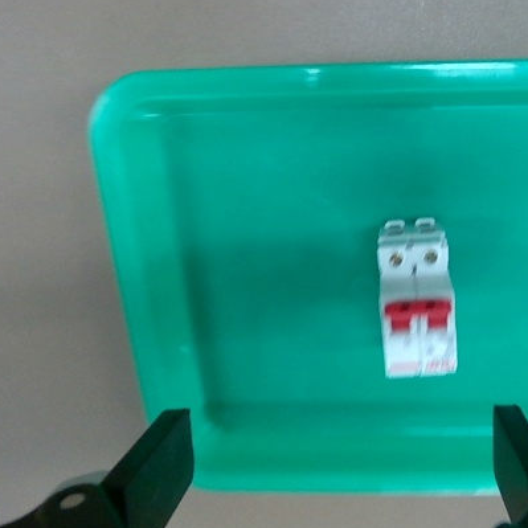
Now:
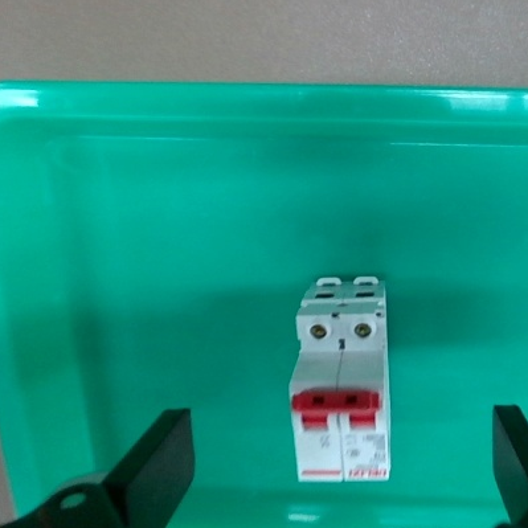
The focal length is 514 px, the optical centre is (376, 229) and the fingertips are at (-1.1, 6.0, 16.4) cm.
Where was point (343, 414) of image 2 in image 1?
[422, 318]
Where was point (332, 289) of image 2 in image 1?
[399, 229]
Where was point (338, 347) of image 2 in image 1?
[411, 271]
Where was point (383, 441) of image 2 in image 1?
[452, 339]
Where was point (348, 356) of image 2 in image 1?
[420, 278]
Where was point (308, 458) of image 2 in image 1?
[394, 355]
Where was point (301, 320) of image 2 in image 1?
[381, 252]
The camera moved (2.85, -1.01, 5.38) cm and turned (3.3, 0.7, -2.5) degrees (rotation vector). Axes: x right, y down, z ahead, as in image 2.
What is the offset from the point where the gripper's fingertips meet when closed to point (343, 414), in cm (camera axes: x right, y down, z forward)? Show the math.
Match in image 1: (422, 318)
Lens distortion: small
With the camera's turn undone = (422, 318) rotated by (-3.3, -0.7, 2.5) degrees = (412, 351)
Disparity in x = 412 - 343 = 69 px
Pixels from centre = 412 - 376 = 36 px
Depth = (focal length * move right - pixels from centre * move ahead) / disparity = (514 * 2.85 - 36 * 5.38) / 69 = (1464.9 - 193.68) / 69 = 1271.22 / 69 = 18.4 cm
Right of the camera = (x - centre x) * depth / focal length = (343 - 376) * 18.4 / 514 = -1.2 cm
Down from the camera = (y - centre y) * depth / focal length = (414 - 229) * 18.4 / 514 = 6.6 cm
Offset = (right, down, depth) - fingertips = (-1.2, 6.6, 18.4) - (-1.1, 6.0, 16.4) = (-0.1, 0.6, 2.0) cm
If I closed now, would that point be between the fingertips? no
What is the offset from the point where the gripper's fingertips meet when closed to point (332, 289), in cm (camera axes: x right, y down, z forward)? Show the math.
Match in image 1: (399, 229)
Lens distortion: small
With the camera's turn undone = (399, 229) rotated by (-3.3, -0.7, 2.5) degrees = (392, 259)
Disparity in x = 392 - 332 = 60 px
Pixels from centre = 392 - 376 = 16 px
Depth = (focal length * move right - pixels from centre * move ahead) / disparity = (514 * 2.85 - 16 * 5.38) / 60 = (1464.9 - 86.08) / 60 = 1378.82 / 60 = 23.0 cm
Right of the camera = (x - centre x) * depth / focal length = (332 - 376) * 23.0 / 514 = -2.0 cm
Down from the camera = (y - centre y) * depth / focal length = (289 - 229) * 23.0 / 514 = 2.7 cm
Offset = (right, down, depth) - fingertips = (-2.0, 2.7, 23.0) - (-1.1, 6.0, 16.4) = (-0.9, -3.3, 6.6) cm
If I closed now, would that point be between the fingertips? no
